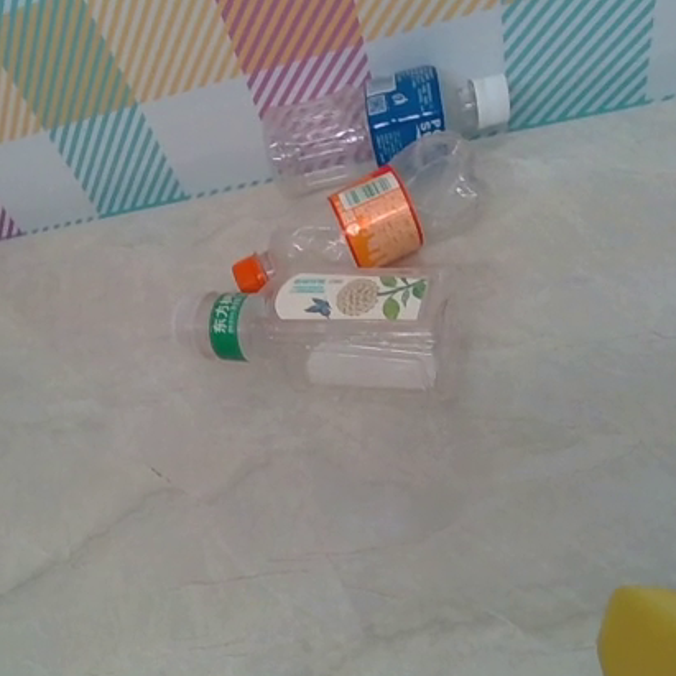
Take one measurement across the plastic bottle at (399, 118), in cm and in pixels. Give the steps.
Physical size ≈ 16.9 cm
Edges: (270, 157), (506, 86)
Size in the image = √((506 − 270)² + (157 − 86)²) = 246 px
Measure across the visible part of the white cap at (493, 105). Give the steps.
Physical size ≈ 3.0 cm
Edges: (489, 77), (496, 126)
Size in the image = √((496 − 489)² + (126 − 77)²) = 49 px
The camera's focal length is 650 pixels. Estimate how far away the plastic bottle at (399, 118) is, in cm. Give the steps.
Distance from the camera = focal length × physical size / size in the image = 650 × 16.9 / 246 = 44.7 cm
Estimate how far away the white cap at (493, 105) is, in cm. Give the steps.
Distance from the camera = focal length × physical size / size in the image = 650 × 3.0 / 49 = 39.8 cm
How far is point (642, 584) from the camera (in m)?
0.258
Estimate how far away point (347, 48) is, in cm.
43.8
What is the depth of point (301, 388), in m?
0.376
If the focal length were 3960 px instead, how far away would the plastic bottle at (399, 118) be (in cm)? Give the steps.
Distance from the camera = focal length × physical size / size in the image = 3960 × 16.9 / 246 = 272.0 cm
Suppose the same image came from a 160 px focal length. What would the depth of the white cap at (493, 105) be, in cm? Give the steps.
Distance from the camera = focal length × physical size / size in the image = 160 × 3.0 / 49 = 9.8 cm
